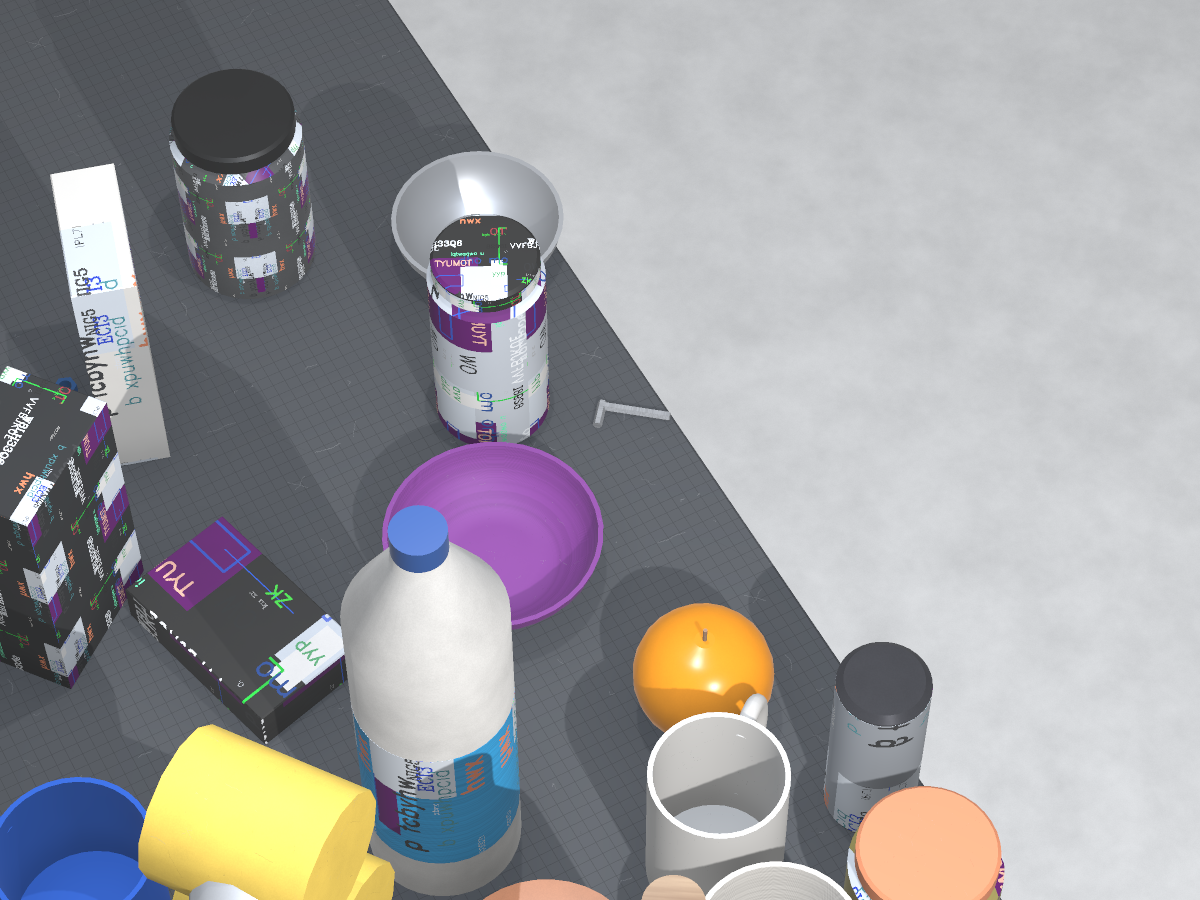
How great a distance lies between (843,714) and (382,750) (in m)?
0.253

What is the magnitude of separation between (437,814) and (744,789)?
19.0 cm

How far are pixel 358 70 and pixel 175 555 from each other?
0.419m

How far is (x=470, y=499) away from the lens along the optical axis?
1.993 m

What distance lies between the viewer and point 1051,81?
3172 millimetres

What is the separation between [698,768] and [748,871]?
0.341 ft

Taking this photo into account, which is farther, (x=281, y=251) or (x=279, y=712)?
(x=281, y=251)

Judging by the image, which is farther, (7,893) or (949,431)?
(949,431)

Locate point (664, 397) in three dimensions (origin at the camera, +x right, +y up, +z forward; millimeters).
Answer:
(58, 48, 2959)

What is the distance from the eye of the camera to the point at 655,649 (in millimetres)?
1865

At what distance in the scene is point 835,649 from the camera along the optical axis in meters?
2.807

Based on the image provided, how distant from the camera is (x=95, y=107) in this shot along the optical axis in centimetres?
218.5

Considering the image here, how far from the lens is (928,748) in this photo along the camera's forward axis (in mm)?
2751

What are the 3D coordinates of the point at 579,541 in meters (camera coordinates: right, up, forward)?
(-0.012, -0.055, 1.968)

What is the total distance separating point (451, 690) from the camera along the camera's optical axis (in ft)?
5.466

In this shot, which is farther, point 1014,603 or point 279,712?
point 1014,603

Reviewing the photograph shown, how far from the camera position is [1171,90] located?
316.5cm
